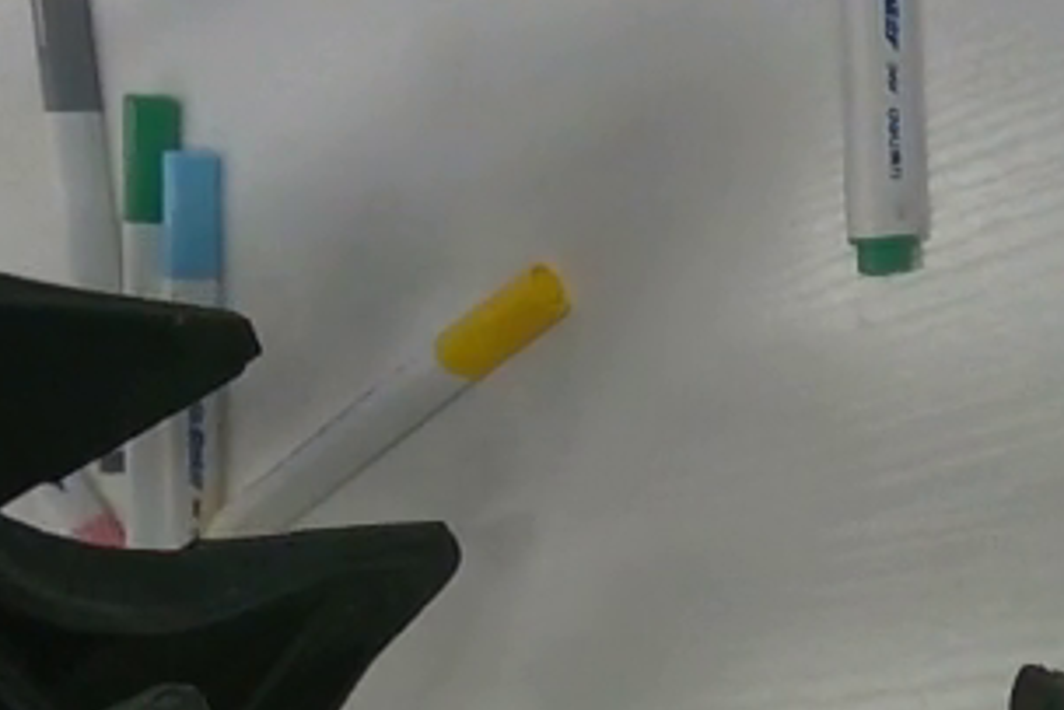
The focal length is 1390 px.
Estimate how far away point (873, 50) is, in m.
0.249
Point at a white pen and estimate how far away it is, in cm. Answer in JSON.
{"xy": [883, 145], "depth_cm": 25.2}
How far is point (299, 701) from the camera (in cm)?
25.5
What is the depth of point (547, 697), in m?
0.322
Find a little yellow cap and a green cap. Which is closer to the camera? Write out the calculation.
Little yellow cap: pixel (526, 309), depth ~ 29.6 cm
Green cap: pixel (145, 117), depth ~ 33.0 cm
Depths: 29.6 < 33.0
Answer: little yellow cap
